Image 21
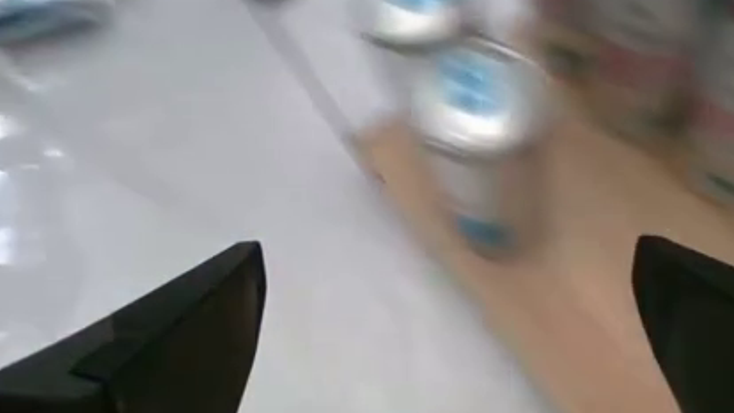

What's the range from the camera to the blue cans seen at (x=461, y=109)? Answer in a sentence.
From the viewpoint of this photo, the blue cans seen at (x=461, y=109) are 0.214 m away.

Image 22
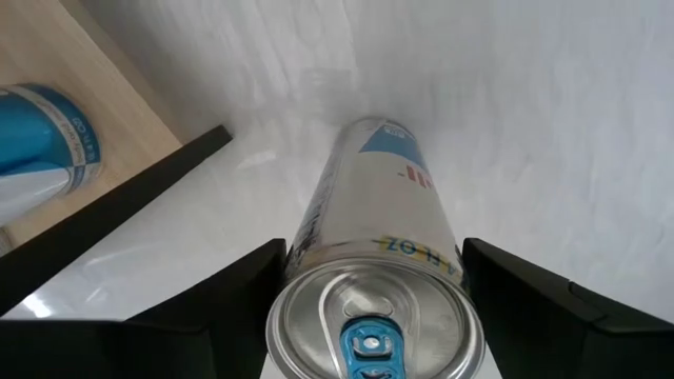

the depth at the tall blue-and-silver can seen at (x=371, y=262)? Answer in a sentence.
Seen from the camera, the tall blue-and-silver can seen at (x=371, y=262) lies at a depth of 0.075 m.

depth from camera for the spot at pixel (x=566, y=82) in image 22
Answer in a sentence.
The picture puts the spot at pixel (x=566, y=82) in image 22 at a depth of 0.174 m.

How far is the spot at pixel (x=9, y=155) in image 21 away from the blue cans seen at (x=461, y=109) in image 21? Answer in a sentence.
The distance from the spot at pixel (x=9, y=155) in image 21 to the blue cans seen at (x=461, y=109) in image 21 is 0.482 m.

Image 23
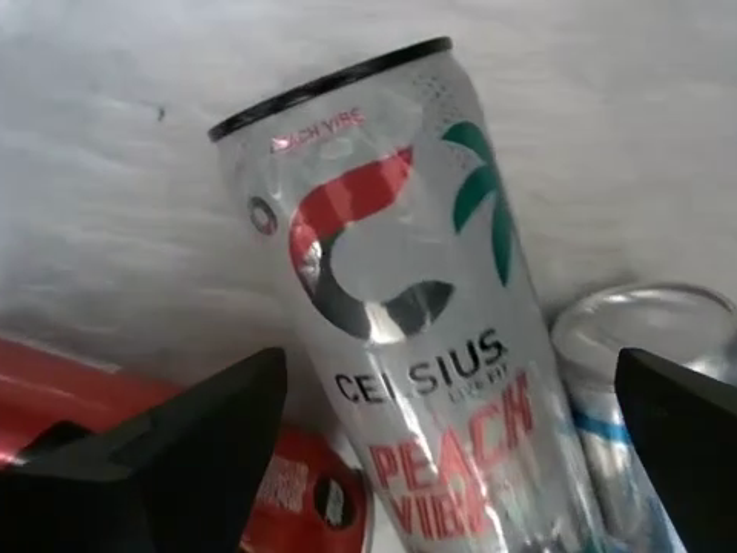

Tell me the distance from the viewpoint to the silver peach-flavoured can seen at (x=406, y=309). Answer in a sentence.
The silver peach-flavoured can seen at (x=406, y=309) appears at a camera distance of 0.089 m.

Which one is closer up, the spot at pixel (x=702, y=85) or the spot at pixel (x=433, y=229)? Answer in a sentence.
From the camera's viewpoint, the closer of the spot at pixel (x=702, y=85) and the spot at pixel (x=433, y=229) is the spot at pixel (x=433, y=229).

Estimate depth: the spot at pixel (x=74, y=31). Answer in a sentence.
The spot at pixel (x=74, y=31) sits 0.123 m from the camera.

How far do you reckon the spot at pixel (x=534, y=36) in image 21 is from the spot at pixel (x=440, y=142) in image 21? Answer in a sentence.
The straight-line distance between the spot at pixel (x=534, y=36) in image 21 and the spot at pixel (x=440, y=142) in image 21 is 0.186 m.

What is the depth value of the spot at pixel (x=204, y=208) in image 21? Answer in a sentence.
From where the picture was taken, the spot at pixel (x=204, y=208) in image 21 is about 0.447 m away.

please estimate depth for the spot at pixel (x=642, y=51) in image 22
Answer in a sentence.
As far as I can tell, the spot at pixel (x=642, y=51) in image 22 is 0.165 m from the camera.

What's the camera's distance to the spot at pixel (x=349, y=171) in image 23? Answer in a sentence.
The spot at pixel (x=349, y=171) in image 23 lies at roughly 0.082 m from the camera.

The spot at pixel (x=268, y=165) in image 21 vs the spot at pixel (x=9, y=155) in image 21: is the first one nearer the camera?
yep

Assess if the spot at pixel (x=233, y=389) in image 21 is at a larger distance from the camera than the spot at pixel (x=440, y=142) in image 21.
nope

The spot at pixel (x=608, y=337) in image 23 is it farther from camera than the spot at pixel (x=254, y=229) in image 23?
yep

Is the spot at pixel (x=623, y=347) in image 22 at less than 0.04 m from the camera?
nope

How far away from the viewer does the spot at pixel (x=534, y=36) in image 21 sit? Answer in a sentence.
The range from the camera to the spot at pixel (x=534, y=36) in image 21 is 0.359 m.

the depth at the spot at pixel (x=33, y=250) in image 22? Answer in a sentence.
From the lens, the spot at pixel (x=33, y=250) in image 22 is about 0.089 m away.

